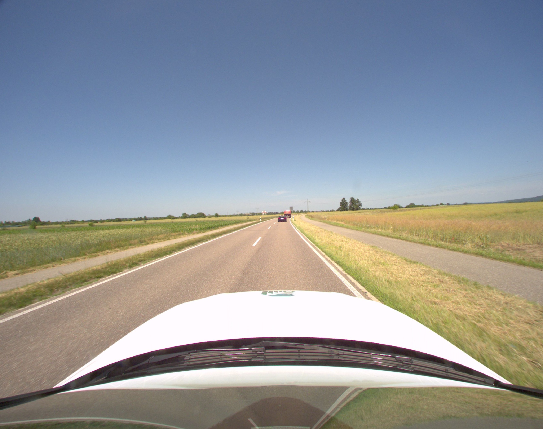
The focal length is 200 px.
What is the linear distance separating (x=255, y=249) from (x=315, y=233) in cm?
798

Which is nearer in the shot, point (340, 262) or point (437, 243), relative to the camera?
point (340, 262)

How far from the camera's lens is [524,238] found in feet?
34.4

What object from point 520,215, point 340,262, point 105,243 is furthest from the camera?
point 520,215

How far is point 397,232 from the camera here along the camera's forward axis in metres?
15.9

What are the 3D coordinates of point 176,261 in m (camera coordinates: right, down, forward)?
(-3.34, 1.60, 6.84)

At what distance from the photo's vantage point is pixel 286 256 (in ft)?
24.3

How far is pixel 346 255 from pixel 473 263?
410 cm

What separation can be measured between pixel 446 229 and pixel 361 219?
1442cm

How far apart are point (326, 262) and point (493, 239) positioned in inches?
419

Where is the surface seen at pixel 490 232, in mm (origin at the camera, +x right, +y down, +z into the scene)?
(11458, 1017, 10836)

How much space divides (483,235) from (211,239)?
15.7m

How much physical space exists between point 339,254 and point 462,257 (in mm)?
4864

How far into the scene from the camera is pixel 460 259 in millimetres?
7435

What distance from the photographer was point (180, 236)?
22023 mm

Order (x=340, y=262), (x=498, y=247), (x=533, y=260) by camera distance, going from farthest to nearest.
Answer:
(x=498, y=247)
(x=533, y=260)
(x=340, y=262)

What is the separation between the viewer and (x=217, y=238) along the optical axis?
43.2 feet

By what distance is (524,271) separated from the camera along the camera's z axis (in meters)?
5.81

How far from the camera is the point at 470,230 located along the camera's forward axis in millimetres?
10810

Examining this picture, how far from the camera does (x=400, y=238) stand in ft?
43.5

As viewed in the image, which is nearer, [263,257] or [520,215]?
[263,257]

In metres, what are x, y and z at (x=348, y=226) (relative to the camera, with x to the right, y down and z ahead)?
(8.95, 1.59, 24.92)
